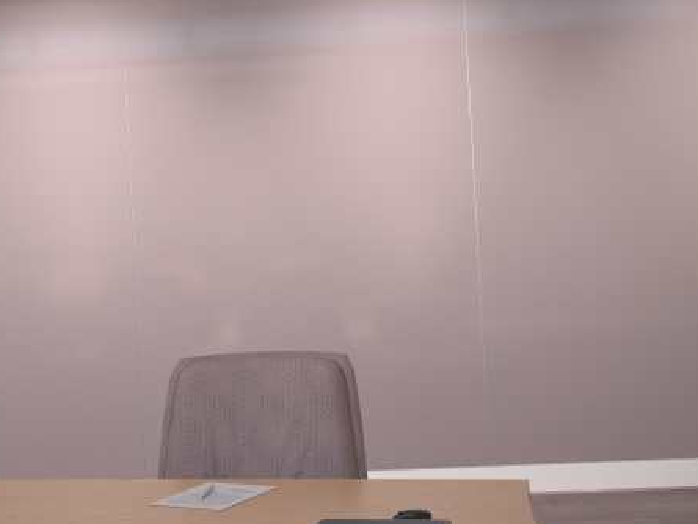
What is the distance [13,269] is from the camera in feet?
20.7

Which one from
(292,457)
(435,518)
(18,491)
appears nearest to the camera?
(435,518)

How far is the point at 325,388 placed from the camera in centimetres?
350

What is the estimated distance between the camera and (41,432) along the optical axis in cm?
634

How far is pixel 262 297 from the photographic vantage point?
20.8ft

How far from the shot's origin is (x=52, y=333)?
249 inches

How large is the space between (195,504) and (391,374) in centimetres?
368

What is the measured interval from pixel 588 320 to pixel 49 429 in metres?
2.49

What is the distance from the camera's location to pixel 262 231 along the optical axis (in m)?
6.33

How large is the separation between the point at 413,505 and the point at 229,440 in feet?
3.17

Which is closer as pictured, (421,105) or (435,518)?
(435,518)

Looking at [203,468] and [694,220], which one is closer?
[203,468]

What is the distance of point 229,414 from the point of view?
355 cm

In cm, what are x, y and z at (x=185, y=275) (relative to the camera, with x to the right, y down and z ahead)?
(-75, 6, 633)

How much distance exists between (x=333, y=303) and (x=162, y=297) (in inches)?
30.7

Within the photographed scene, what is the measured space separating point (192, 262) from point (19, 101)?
109 cm

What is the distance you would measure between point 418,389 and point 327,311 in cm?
54

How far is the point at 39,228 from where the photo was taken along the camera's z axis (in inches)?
248

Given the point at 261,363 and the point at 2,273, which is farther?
the point at 2,273

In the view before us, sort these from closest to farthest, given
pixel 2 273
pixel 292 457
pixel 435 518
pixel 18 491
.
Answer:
pixel 435 518
pixel 18 491
pixel 292 457
pixel 2 273

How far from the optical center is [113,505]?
2.75 metres

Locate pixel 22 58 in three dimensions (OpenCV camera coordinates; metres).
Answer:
(-1.50, -0.94, 6.28)

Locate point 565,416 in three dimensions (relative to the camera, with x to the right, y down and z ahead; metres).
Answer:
(0.96, 0.69, 6.40)
